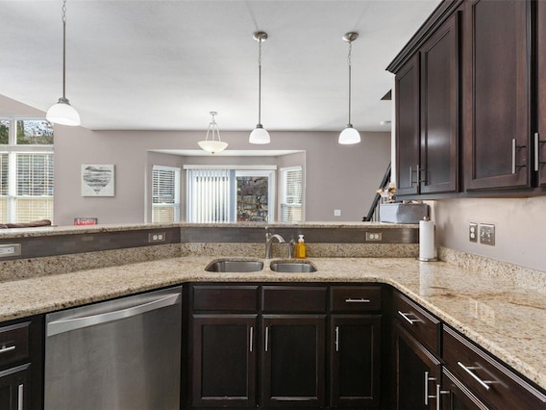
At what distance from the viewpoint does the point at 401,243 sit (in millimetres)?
2404

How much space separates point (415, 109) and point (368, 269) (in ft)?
3.68

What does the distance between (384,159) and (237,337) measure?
16.0ft

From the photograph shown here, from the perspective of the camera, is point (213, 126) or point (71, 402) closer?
point (71, 402)

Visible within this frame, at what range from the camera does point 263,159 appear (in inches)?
250

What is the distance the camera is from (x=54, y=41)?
8.77ft

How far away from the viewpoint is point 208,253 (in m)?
2.42

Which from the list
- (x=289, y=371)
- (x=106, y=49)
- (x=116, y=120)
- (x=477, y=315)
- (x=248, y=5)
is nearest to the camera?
(x=477, y=315)

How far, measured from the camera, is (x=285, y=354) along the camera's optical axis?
1.79m

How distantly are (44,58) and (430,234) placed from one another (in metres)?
3.93

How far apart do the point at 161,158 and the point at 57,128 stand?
78.8 inches

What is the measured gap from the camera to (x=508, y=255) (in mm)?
1595

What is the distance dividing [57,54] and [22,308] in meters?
2.76

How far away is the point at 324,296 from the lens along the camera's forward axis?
179 cm

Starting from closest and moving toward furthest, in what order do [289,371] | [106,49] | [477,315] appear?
1. [477,315]
2. [289,371]
3. [106,49]

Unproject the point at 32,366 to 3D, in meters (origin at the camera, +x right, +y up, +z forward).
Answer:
(-1.01, -0.67, 1.24)

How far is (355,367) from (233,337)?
759 mm

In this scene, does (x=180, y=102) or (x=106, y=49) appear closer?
(x=106, y=49)

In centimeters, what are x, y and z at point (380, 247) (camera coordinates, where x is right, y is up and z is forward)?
(88, -35, 240)

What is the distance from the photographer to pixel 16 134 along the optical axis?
5922mm

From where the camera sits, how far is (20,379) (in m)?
1.21

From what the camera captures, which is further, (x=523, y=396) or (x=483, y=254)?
(x=483, y=254)

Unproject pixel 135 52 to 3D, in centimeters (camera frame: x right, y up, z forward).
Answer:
(-132, 146, 284)
